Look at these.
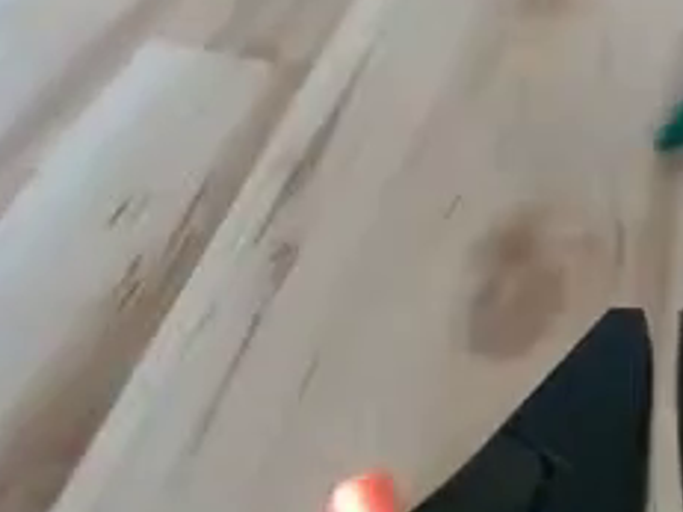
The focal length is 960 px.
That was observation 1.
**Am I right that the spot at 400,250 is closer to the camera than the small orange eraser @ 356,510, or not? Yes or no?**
No

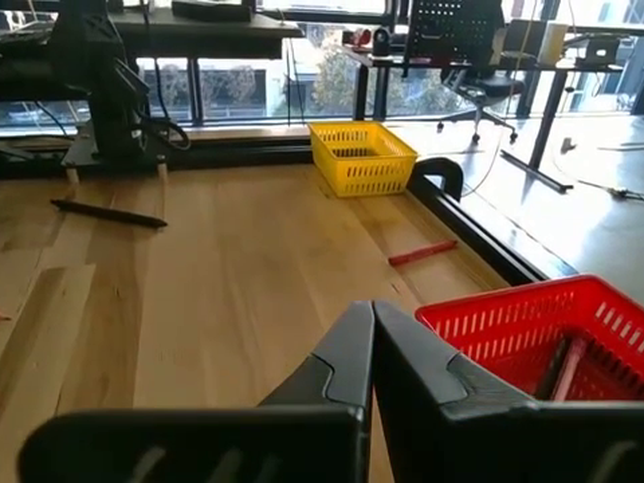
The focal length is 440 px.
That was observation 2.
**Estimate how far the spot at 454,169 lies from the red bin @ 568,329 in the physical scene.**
30 cm

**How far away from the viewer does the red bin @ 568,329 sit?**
32 cm

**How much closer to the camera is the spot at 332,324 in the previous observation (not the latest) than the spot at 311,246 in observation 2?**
25 cm

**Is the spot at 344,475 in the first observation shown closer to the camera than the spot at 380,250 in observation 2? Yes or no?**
Yes

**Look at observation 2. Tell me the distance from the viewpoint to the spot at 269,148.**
65 cm

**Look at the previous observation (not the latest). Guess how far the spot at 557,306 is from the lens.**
19 cm

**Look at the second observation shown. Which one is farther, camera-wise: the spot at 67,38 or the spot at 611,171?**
The spot at 611,171

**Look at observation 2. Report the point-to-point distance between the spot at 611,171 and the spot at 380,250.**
342 cm

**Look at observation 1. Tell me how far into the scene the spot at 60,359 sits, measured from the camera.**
20 cm

